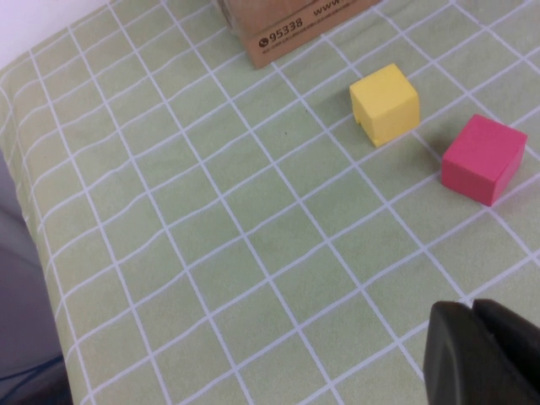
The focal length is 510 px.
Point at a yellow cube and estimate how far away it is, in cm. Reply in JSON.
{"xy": [385, 103], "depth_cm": 34.2}
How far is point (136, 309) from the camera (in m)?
0.361
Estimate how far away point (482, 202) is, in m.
0.325
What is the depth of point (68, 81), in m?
0.496
